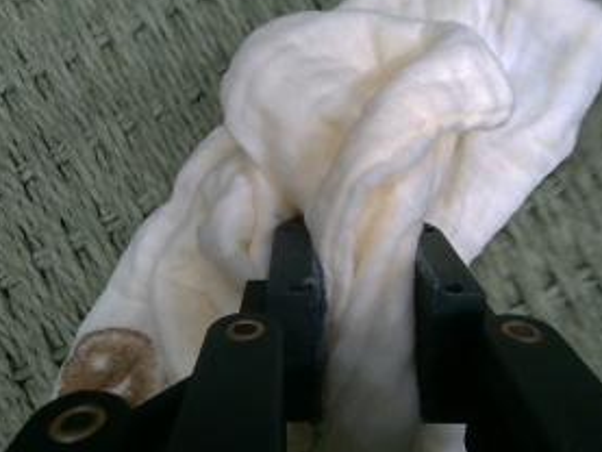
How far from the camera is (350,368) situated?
8.3 centimetres

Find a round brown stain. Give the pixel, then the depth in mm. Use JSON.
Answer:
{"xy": [111, 361], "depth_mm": 99}

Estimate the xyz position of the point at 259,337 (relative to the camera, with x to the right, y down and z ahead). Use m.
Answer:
(-0.006, 0.016, 0.070)

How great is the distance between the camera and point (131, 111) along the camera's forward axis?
138mm

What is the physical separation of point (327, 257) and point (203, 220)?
3.4 centimetres

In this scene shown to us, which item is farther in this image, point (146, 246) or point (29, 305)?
point (29, 305)

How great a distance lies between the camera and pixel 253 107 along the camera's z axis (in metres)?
0.10

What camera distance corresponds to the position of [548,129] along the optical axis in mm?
101

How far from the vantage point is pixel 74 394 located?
0.06 m

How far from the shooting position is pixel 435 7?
10.2 centimetres

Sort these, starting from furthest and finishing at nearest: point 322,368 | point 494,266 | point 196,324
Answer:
point 494,266 > point 196,324 > point 322,368

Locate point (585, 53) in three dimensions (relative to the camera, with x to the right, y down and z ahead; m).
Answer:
(0.063, -0.038, 0.101)

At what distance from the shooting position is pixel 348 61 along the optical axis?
97 millimetres

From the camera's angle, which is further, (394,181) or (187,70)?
(187,70)

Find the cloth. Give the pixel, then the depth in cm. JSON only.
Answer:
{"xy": [374, 140], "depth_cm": 8.7}

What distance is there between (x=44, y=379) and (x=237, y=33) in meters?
0.11

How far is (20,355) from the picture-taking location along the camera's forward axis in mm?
132

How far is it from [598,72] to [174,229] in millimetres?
103

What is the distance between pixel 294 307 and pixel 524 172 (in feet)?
0.20
